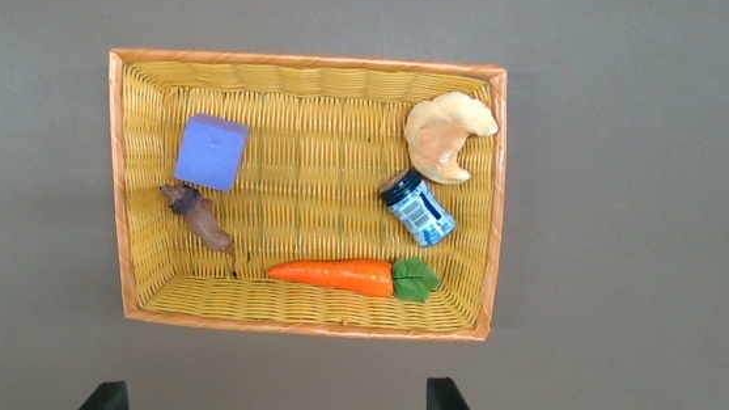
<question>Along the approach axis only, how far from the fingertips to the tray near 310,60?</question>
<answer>Roughly 345mm</answer>
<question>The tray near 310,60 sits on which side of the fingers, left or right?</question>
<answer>Right</answer>
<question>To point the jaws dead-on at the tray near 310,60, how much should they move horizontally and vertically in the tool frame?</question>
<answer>12mm to the right, then 157mm up</answer>
